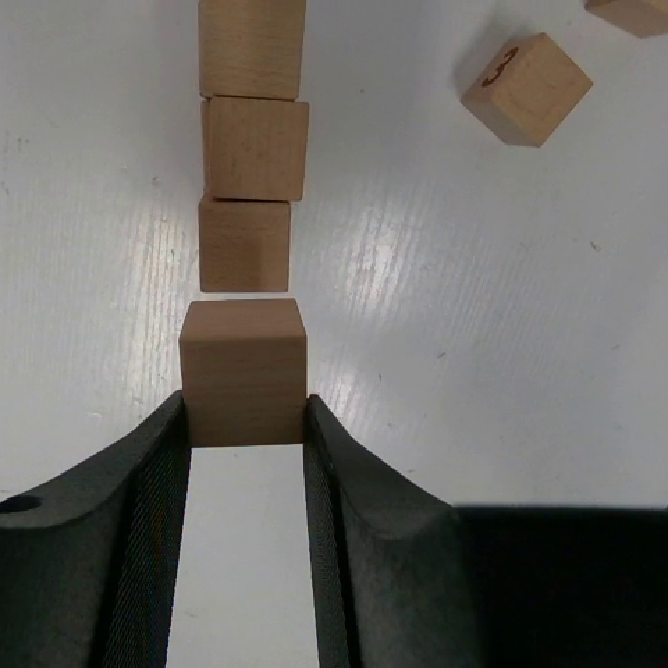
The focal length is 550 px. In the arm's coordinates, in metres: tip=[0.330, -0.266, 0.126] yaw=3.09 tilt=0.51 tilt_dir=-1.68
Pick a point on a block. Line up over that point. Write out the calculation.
Block: pixel (523, 96)
Going straight down, the gripper lands at: (247, 402)
Offset right in the image ≈ 0.104 m
Offset up in the image ≈ 0.082 m
Image right, in the arm's axes = (cos(yaw), sin(yaw)) = (cos(3.09), sin(3.09)) = (-0.999, 0.052)
Image up, in the arm's axes = (-sin(yaw), cos(yaw)) = (-0.052, -0.999)
Move = offset right × image right + offset up × image up = 0.104 × (-0.999, 0.052) + 0.082 × (-0.052, -0.999) = (-0.108, -0.077) m
Goal = tip + move = (0.330, -0.266) + (-0.108, -0.077) = (0.222, -0.343) m
Length of the move = √((-0.108)² + (-0.077)²) = 0.133 m
Lined up before the move (within 0.02 m)? 0.133 ≥ 0.02, so no
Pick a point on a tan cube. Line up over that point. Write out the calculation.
Tan cube: pixel (253, 138)
Going straight down, the gripper lands at: (247, 402)
Offset right in the image ≈ 0.002 m
Offset up in the image ≈ 0.067 m
Image right, in the arm's axes = (cos(yaw), sin(yaw)) = (cos(3.09), sin(3.09)) = (-0.999, 0.052)
Image up, in the arm's axes = (-sin(yaw), cos(yaw)) = (-0.052, -0.999)
Move = offset right × image right + offset up × image up = 0.002 × (-0.999, 0.052) + 0.067 × (-0.052, -0.999) = (-0.005, -0.067) m
Goal = tip + move = (0.330, -0.266) + (-0.005, -0.067) = (0.325, -0.333) m
Length of the move = √((-0.005)² + (-0.067)²) = 0.067 m
Lined up before the move (within 0.02 m)? 0.067 ≥ 0.02, so no
